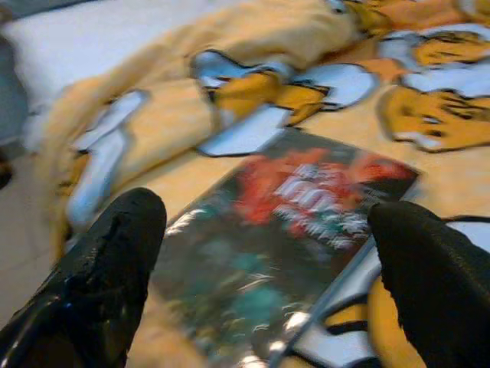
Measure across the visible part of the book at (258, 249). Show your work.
Real span ≈ 20.5 cm
Edge pixels: (187, 334), (347, 145)
Span in pixels = sqrt((347 - 187)^2 + (334 - 145)^2) = 248 px
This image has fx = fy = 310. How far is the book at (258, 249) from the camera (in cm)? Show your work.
Depth = focal length * real span / span in pixels = 310 * 20.5 / 248 = 25.6 cm
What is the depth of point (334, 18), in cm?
40.3
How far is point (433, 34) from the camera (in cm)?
49.9
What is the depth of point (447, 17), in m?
0.53
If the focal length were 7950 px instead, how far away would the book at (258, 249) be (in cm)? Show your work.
Depth = focal length * real span / span in pixels = 7950 * 20.5 / 248 = 657.2 cm
